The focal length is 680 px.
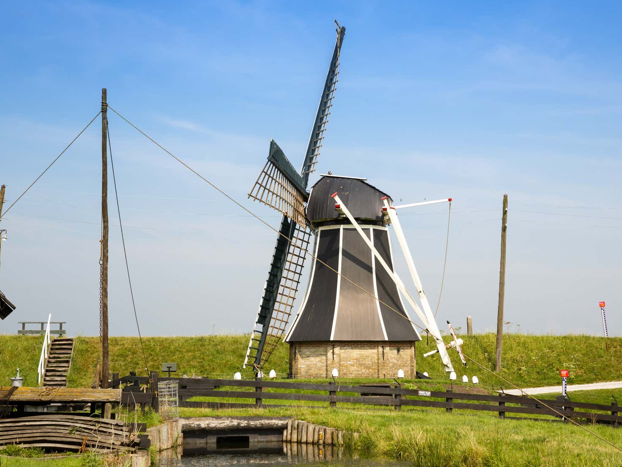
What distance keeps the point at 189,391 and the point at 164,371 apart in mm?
1642

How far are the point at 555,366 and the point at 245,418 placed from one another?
798 inches

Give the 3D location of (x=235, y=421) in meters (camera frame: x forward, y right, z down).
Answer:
(16.87, -1.86, 4.66)

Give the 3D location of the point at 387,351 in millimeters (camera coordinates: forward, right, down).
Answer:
(25108, 2853, 4395)

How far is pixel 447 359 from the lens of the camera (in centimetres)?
2545

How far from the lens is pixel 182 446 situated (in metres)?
16.9

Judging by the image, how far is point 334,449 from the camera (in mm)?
15809

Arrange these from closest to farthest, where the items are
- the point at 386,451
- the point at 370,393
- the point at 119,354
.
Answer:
the point at 386,451 < the point at 370,393 < the point at 119,354

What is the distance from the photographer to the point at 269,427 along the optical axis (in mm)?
17382

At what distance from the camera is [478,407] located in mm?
18982

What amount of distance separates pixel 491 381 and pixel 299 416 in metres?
15.0

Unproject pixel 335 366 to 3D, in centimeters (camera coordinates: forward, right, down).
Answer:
(2478, 89, 486)

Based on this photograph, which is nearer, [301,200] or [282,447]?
[282,447]

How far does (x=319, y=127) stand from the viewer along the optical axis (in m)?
30.1

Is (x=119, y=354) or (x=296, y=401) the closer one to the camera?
(x=296, y=401)

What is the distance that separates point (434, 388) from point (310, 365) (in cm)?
495

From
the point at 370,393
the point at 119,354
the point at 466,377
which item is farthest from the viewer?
the point at 119,354

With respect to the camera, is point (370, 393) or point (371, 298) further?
point (371, 298)

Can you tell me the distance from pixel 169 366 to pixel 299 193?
10180 mm

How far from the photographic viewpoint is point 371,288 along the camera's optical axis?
2572cm

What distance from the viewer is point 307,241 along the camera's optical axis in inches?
1110

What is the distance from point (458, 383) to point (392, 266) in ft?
17.1

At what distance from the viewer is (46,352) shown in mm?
25944
